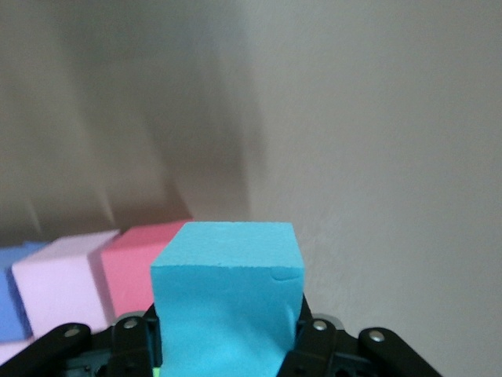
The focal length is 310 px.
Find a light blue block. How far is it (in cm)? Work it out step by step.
Location: (227, 279)
Opposite edges: (154, 299), (301, 299)
Size in pixels = 301 - 154 = 147 px
Actual size: about 5.6 cm
Depth = focal length * actual size / size in pixels = 310 * 5.6 / 147 = 11.8 cm
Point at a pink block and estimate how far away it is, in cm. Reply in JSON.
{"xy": [61, 282], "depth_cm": 22.9}
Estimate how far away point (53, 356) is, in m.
0.09
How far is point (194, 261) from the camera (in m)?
0.12
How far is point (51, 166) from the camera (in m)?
0.27
